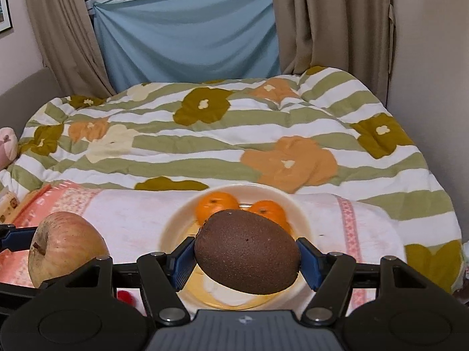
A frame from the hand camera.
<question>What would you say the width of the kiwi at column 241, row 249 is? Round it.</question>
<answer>~0.06 m</answer>
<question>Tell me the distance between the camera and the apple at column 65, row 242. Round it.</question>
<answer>~0.13 m</answer>
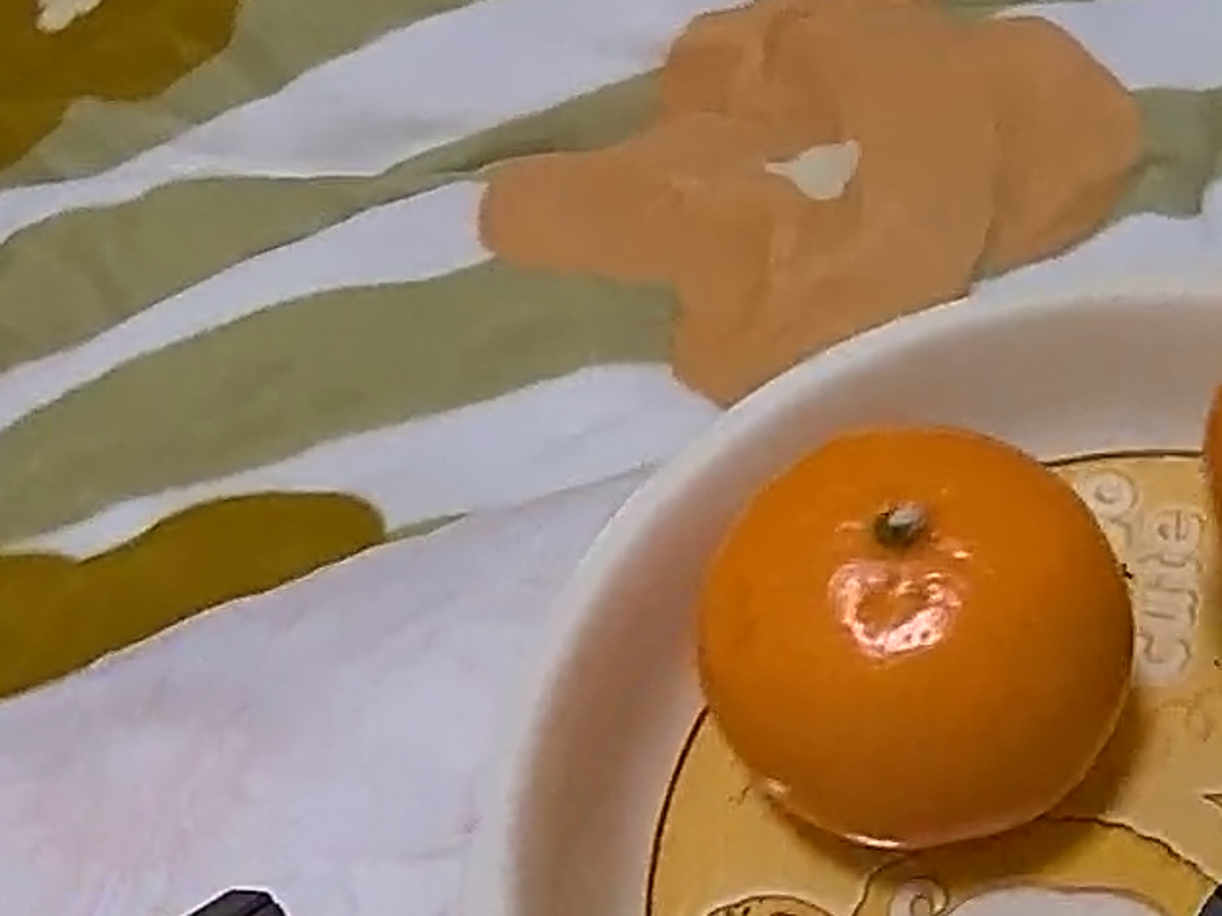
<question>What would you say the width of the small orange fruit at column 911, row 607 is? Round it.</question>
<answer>~0.06 m</answer>
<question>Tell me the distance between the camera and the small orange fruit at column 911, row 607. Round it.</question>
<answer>~0.19 m</answer>
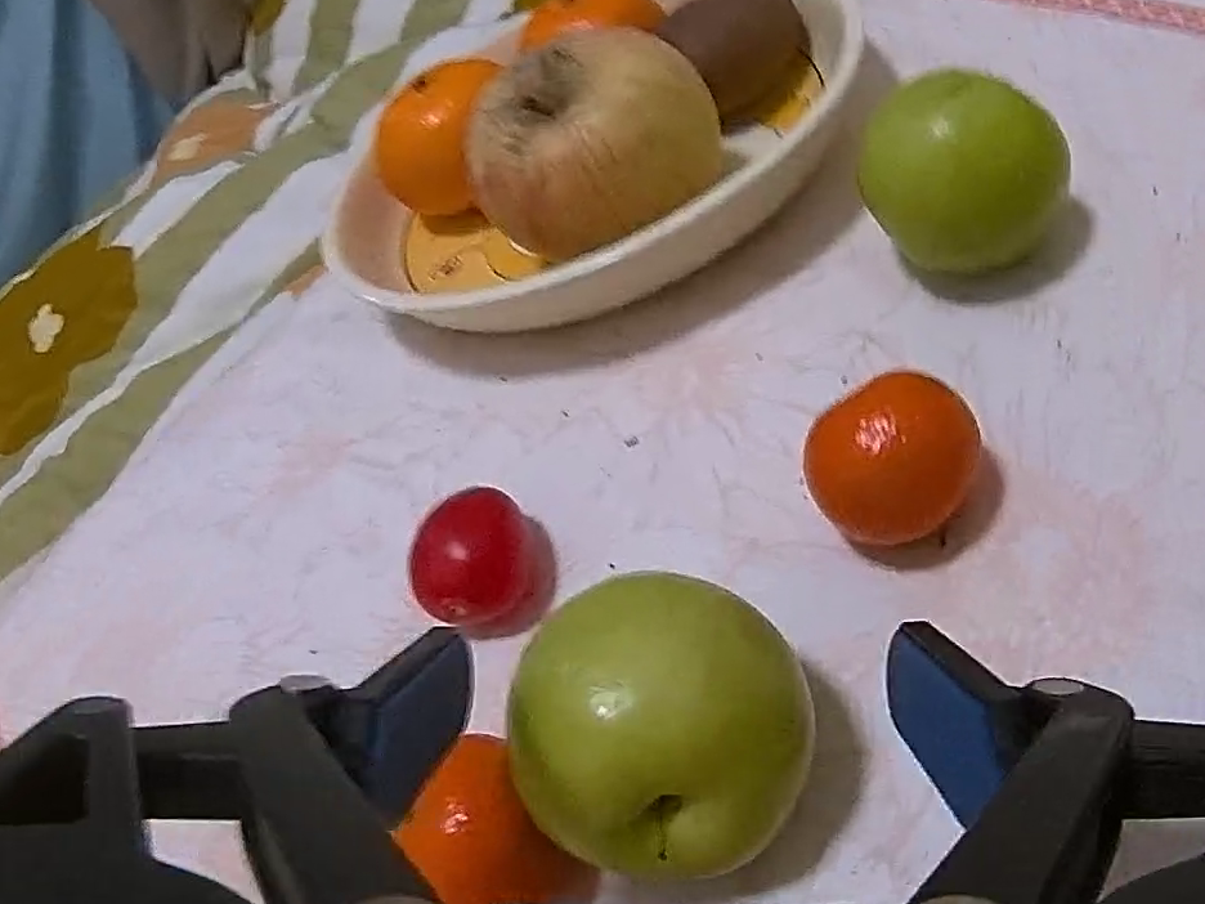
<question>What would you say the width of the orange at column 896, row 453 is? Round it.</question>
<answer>~0.04 m</answer>
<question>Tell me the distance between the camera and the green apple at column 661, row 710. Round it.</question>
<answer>~0.14 m</answer>
